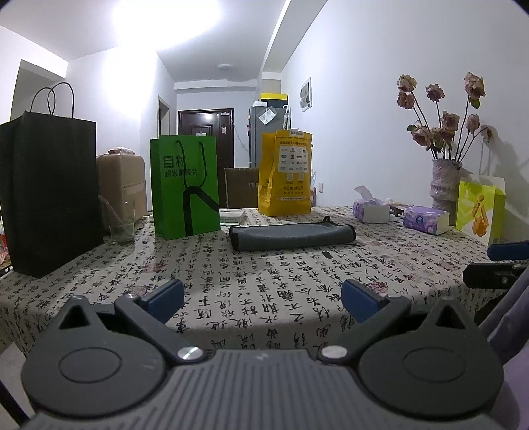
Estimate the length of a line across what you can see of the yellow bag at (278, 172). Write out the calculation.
Actual span ~ 19.5 cm
Edge pixels: (259, 172), (310, 173)
Span in pixels = sqrt((310 - 259)**2 + (173 - 172)**2) = 51 px
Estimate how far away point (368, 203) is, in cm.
78.2
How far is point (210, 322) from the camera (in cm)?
28.0
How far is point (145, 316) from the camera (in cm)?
7.6
